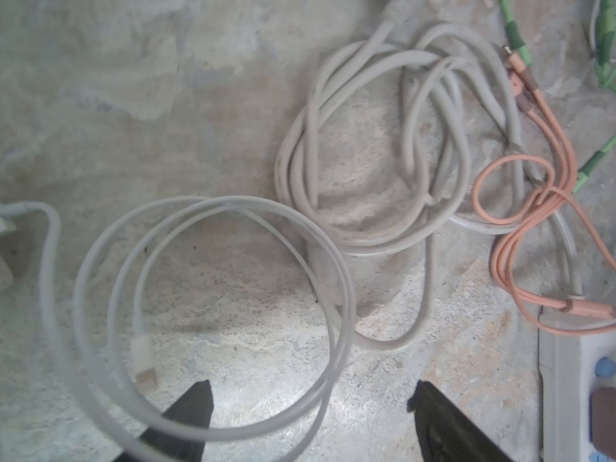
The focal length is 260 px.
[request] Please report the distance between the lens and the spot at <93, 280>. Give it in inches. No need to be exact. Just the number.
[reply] 4
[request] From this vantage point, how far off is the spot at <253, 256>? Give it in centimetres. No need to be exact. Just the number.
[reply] 13
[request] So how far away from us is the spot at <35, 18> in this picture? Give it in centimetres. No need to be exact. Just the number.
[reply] 11
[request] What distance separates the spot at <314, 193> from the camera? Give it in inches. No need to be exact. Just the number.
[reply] 5
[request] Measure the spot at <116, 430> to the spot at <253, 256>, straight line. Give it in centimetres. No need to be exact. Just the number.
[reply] 9
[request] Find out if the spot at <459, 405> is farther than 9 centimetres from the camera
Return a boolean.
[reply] true
